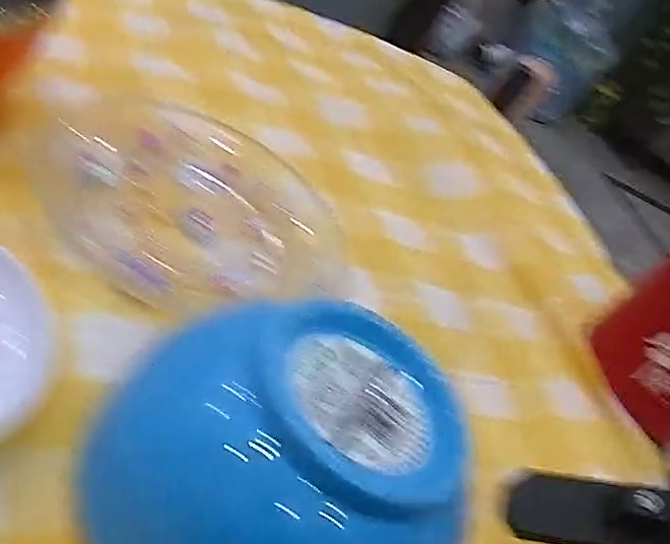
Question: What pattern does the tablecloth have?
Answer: It has a yellow and white checkered pattern.

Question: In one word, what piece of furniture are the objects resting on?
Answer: Table

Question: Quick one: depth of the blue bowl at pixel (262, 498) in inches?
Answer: 6.7

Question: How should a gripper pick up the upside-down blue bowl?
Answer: Grip the raised ring on its base.

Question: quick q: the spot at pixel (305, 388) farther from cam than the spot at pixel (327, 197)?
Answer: No.

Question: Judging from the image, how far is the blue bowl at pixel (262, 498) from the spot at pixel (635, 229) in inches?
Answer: 91.4

